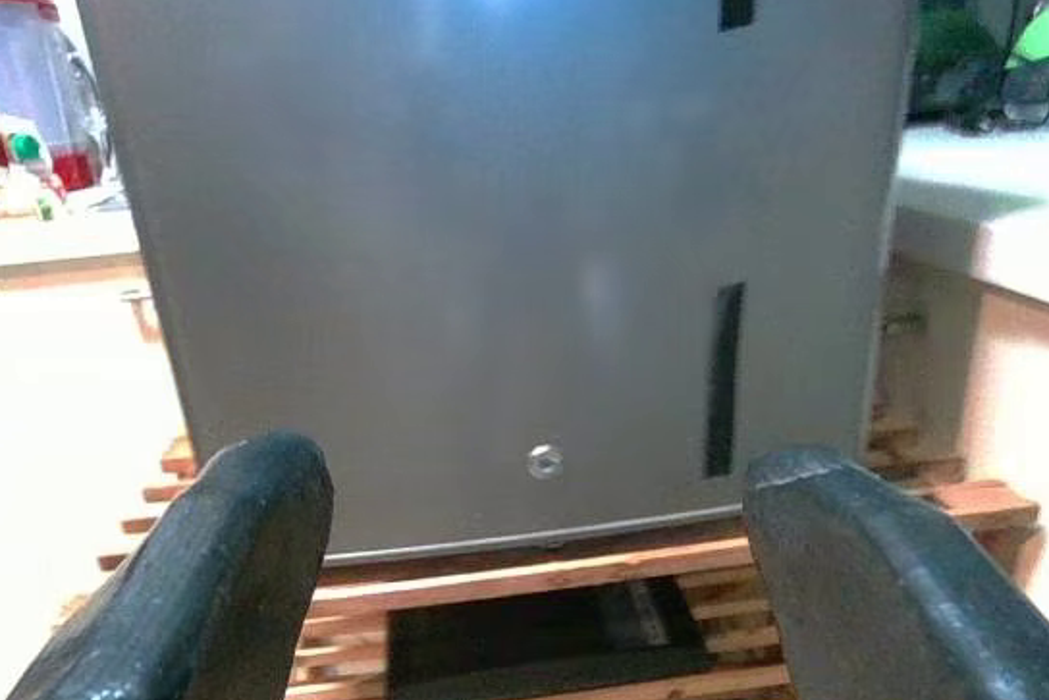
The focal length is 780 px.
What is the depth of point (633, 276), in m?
0.41
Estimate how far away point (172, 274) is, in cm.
39.5
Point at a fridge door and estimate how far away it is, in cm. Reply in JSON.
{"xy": [490, 215], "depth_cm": 39.6}
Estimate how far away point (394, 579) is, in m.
0.48
